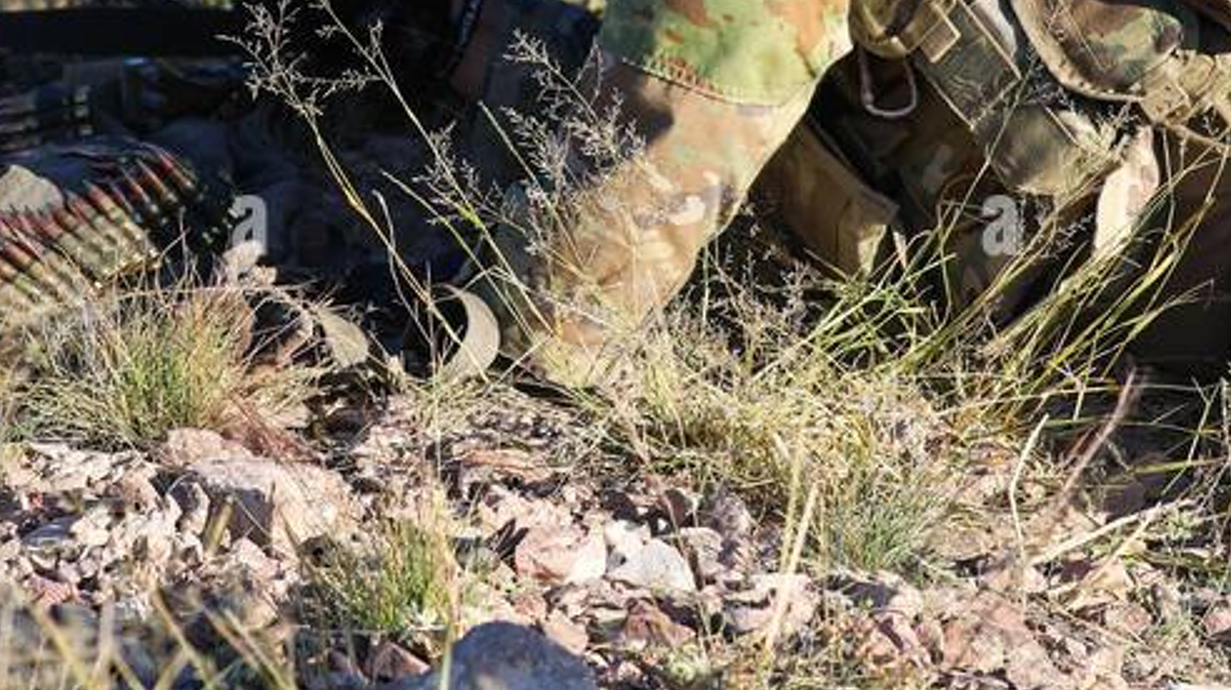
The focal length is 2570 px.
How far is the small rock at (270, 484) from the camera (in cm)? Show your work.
Opposite edges: (161, 459), (353, 523)
Physical size ~ 25.2 cm
Size in pixels = sqrt((353 - 161)**2 + (523 - 459)**2) = 202 px
Depth = focal length * physical size / size in pixels = 2570 * 25.2 / 202 = 320.6 cm
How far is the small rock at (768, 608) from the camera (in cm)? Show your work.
Opposite edges: (720, 609), (816, 608)
Physical size ~ 11.5 cm
Size in pixels = sqrt((816 - 720)**2 + (609 - 608)**2) = 96 px
Depth = focal length * physical size / size in pixels = 2570 * 11.5 / 96 = 307.9 cm
